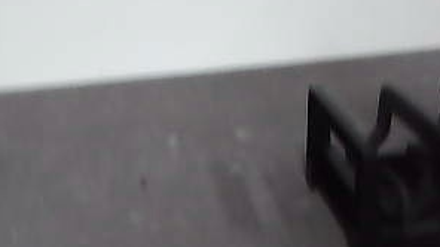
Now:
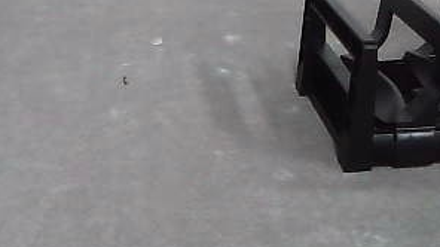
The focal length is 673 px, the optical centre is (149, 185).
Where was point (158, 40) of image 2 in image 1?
[173, 140]
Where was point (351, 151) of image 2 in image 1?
[361, 245]
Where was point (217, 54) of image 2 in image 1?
[230, 151]
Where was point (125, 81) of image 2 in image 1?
[144, 183]
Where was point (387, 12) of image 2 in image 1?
[386, 112]
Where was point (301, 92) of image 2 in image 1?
[311, 188]
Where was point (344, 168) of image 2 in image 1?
out of view
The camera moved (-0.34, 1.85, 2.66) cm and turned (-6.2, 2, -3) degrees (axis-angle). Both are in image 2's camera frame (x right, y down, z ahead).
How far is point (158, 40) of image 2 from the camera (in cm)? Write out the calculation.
In image 1: (173, 140)
Lens distortion: small
Corrected for the turn = (173, 140) rotated by (6.2, -2, 3) degrees = (154, 67)
Disparity in y = 67 - 40 = 27 px
Pixels from centre = 67 - 185 = -118 px
Depth = (focal length * move down - pixels from centre * move ahead) / disparity = (673 * 1.85 - (-118) * 2.66) / 27 = (1245.05 - (-313.88)) / 27 = 1558.93 / 27 = 57.7 cm
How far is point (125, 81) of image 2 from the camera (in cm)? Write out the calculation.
In image 1: (144, 183)
Lens distortion: small
Corrected for the turn = (144, 183) rotated by (6.2, -2, 3) degrees = (122, 109)
Disparity in y = 109 - 81 = 28 px
Pixels from centre = 109 - 185 = -76 px
Depth = (focal length * move down - pixels from centre * move ahead) / disparity = (673 * 1.85 - (-76) * 2.66) / 28 = (1245.05 - (-202.16)) / 28 = 1447.21 / 28 = 51.7 cm
